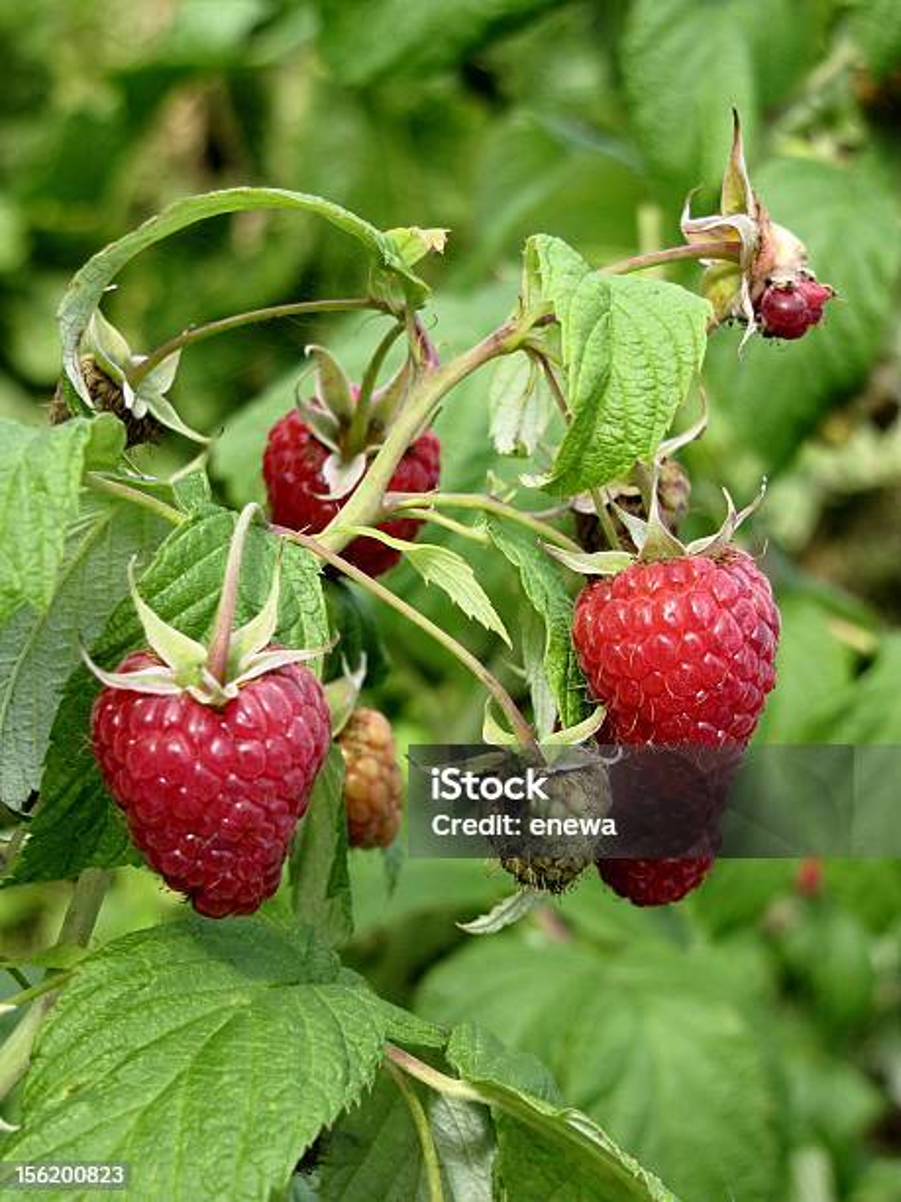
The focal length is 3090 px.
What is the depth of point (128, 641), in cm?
23.8
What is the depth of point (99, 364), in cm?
25.5
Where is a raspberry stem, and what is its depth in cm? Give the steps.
Position in the image: (428, 629)
Opposite edges: (271, 527), (540, 755)
Apparent size = √((540 - 271)² + (755 - 527)²) = 353 px
Real size ≈ 2.8 cm
Distance from the camera = focal length · real size / apparent size = 3090 · 2.8 / 353 = 24.5 cm
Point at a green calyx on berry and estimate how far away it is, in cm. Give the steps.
Position in the image: (222, 647)
Opposite edges: (112, 688), (277, 601)
Apparent size = √((277 - 112)² + (688 - 601)²) = 187 px
Real size ≈ 1.4 cm
Distance from the camera = focal length · real size / apparent size = 3090 · 1.4 / 187 = 23.1 cm
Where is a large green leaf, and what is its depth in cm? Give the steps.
Position in the image: (193, 611)
Opposite edges: (12, 882), (260, 529)
Apparent size = √((260 - 12)² + (882 - 529)²) = 431 px
Real size ≈ 3.3 cm
Distance from the camera = focal length · real size / apparent size = 3090 · 3.3 / 431 = 23.7 cm
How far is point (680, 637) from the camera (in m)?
0.252
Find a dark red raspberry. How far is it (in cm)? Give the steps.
Position in the image: (680, 682)
Opposite edges: (656, 902), (691, 556)
Apparent size = √((691 - 656)² + (902 - 556)²) = 348 px
Real size ≈ 2.8 cm
Distance from the camera = focal length · real size / apparent size = 3090 · 2.8 / 348 = 24.9 cm
